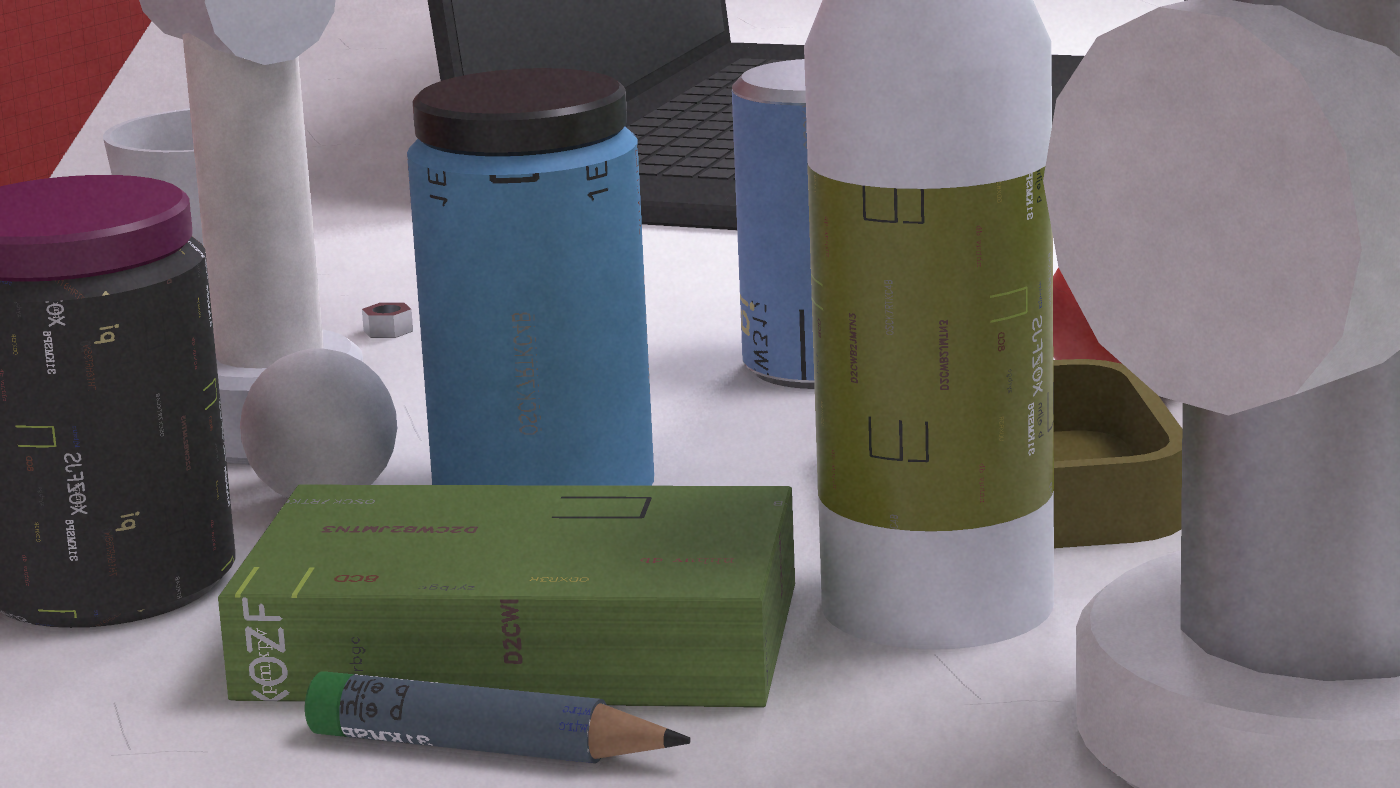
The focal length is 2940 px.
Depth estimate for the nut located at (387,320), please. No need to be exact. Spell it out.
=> One thousand two hundred sixty-six millimetres
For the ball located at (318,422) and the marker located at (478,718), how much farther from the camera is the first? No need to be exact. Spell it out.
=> One hundred eighty-three millimetres
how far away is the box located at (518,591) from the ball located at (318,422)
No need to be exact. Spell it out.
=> One hundred seventy-seven millimetres
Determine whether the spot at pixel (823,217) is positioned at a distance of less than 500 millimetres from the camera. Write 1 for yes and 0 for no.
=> 0
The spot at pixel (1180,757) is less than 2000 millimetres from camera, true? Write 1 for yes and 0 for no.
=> 1
